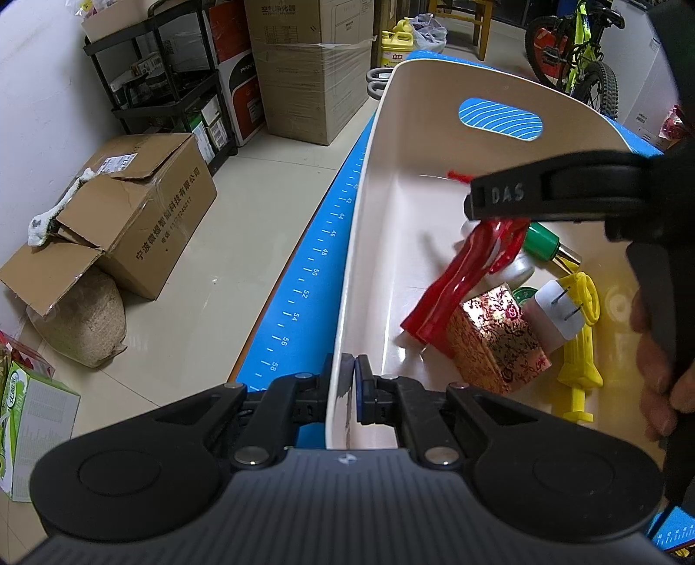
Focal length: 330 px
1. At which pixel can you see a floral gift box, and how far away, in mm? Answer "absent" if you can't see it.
[495, 339], 166 mm
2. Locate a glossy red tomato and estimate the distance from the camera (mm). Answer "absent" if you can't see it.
absent
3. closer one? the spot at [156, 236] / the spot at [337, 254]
the spot at [337, 254]
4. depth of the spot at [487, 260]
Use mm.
182 mm
